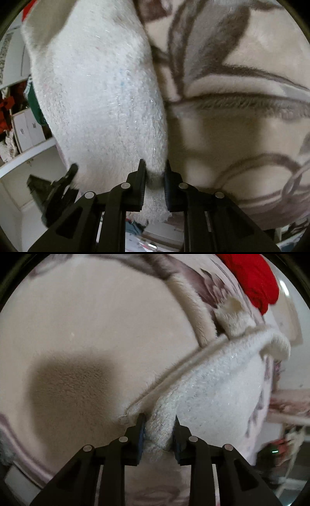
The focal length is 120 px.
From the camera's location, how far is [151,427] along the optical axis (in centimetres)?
9.5

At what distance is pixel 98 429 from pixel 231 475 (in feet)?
0.373

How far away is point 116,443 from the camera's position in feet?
0.236

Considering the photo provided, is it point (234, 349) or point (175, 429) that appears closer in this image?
point (175, 429)

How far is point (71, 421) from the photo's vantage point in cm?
8.7

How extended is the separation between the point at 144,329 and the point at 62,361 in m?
0.090

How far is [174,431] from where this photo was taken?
0.090 metres

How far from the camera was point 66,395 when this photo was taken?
0.279ft

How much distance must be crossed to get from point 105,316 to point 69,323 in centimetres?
3.8

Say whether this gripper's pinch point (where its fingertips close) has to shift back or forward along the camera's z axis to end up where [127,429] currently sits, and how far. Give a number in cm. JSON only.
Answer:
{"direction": "back", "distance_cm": 4.1}

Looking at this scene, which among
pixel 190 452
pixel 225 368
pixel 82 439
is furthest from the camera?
pixel 225 368

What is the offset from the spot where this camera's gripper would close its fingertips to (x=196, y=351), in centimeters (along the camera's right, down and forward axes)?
(5.2, -8.1, 1.9)

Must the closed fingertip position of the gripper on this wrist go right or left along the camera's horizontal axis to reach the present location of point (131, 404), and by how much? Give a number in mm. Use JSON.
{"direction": "left", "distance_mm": 26}

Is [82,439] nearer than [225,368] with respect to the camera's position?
Yes

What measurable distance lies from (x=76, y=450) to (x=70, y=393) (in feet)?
0.193

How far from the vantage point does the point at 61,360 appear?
3.17 inches

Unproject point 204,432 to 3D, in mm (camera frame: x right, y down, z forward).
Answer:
(67, 66, 150)

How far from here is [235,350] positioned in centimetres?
13.7

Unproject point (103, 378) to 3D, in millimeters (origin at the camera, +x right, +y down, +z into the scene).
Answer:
(-50, -7, 101)

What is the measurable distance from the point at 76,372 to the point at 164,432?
0.094 metres

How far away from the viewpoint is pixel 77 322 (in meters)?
0.084

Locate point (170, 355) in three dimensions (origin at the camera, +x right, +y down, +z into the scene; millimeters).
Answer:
(15, -35, 132)

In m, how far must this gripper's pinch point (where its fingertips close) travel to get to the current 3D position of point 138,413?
0.028

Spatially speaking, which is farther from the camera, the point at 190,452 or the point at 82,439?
the point at 82,439

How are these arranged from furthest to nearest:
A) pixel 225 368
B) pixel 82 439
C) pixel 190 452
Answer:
1. pixel 225 368
2. pixel 82 439
3. pixel 190 452

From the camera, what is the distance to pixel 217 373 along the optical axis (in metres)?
0.129
